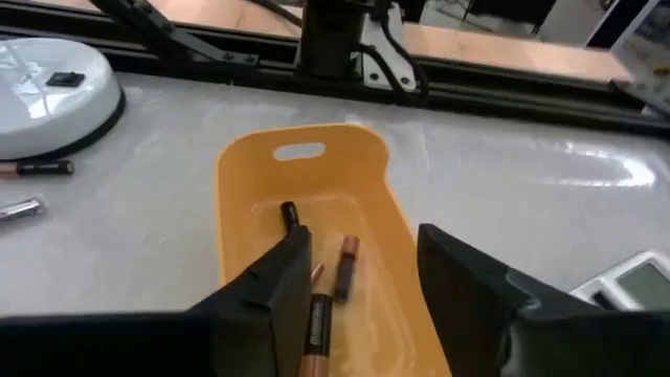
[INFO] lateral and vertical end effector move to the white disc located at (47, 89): 21.9cm left, 3.6cm up
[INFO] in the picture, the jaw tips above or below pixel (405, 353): above
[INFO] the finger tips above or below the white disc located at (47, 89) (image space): below
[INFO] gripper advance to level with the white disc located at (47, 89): 16.0cm
